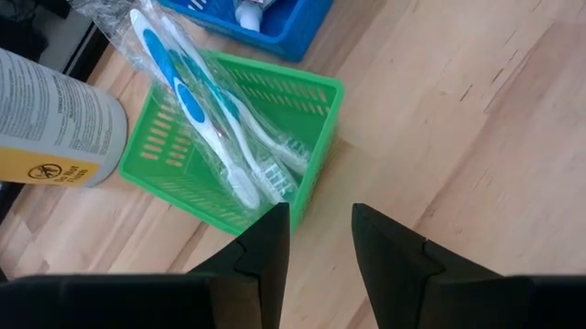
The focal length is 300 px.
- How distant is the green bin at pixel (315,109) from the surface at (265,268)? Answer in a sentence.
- In the real scene, the surface at (265,268) and the green bin at pixel (315,109) are separated by 0.174 metres, point to point.
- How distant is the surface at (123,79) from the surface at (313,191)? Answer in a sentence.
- In the real scene, the surface at (313,191) and the surface at (123,79) are separated by 0.256 metres, point to point.
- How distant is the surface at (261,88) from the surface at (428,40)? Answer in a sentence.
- In the real scene, the surface at (428,40) and the surface at (261,88) are separated by 0.132 metres, point to point.
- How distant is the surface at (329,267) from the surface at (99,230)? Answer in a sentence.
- In the real scene, the surface at (99,230) and the surface at (329,267) are separated by 0.243 metres, point to point.
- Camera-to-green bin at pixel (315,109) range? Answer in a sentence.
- The range from the camera to the green bin at pixel (315,109) is 0.225 metres.
